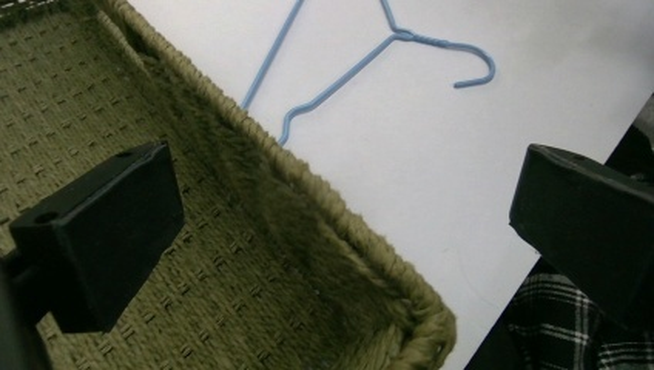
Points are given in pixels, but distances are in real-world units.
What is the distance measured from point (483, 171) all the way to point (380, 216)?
9.3cm

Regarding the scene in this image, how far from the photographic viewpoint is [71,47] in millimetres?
266

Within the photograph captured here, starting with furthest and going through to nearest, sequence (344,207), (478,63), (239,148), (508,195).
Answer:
(478,63) → (508,195) → (239,148) → (344,207)

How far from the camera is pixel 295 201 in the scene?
0.099 metres

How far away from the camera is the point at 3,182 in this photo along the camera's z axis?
8.02 inches

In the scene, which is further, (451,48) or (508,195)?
(451,48)

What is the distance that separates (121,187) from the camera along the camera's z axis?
0.067 meters

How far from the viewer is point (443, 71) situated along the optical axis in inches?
12.03

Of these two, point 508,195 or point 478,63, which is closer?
point 508,195

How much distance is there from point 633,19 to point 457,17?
219 millimetres

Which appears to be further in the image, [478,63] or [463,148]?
[478,63]

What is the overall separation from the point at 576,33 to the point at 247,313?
1.411ft

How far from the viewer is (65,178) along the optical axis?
20.9cm

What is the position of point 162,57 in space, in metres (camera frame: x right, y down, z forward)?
(-0.058, -0.045, 0.118)

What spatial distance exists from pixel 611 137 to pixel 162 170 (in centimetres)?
35.4

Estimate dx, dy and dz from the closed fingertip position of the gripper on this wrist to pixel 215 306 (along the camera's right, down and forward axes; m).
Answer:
(-0.066, 0.071, 0.074)

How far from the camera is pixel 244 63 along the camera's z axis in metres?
0.282

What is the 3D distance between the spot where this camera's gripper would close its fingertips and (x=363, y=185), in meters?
0.128

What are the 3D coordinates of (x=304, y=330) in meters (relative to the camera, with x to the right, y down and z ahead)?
(-0.012, 0.079, 0.181)

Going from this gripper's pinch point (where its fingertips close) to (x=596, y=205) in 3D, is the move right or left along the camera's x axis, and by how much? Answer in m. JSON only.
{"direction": "right", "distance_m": 0.049}

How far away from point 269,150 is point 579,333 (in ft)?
0.736

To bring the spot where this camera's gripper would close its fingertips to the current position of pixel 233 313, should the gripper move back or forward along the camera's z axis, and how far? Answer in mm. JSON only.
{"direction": "forward", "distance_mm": 73}

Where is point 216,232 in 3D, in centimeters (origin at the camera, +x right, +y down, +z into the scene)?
(-6.7, 2.8, 20.3)

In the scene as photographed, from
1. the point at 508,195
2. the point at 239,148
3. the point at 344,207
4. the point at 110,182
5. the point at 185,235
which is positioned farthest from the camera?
the point at 508,195

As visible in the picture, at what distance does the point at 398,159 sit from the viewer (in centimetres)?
24.9

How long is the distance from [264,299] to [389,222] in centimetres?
9.3

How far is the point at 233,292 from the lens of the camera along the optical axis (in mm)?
187
